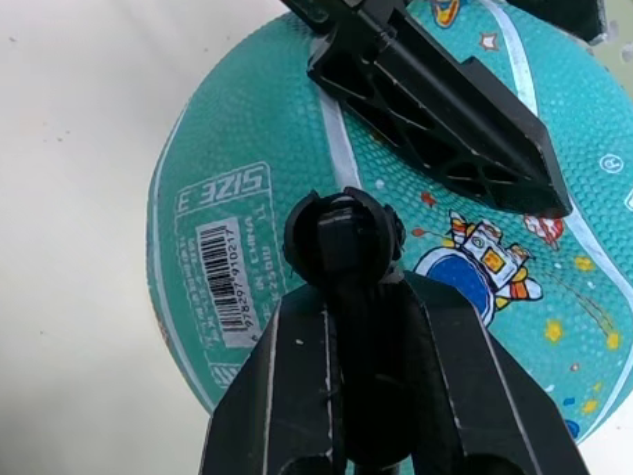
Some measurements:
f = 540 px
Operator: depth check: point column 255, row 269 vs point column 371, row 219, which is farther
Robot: Point column 255, row 269.
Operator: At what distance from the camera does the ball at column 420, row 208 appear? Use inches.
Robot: 4.8 inches.
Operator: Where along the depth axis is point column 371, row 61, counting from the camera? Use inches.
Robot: 4.5 inches.
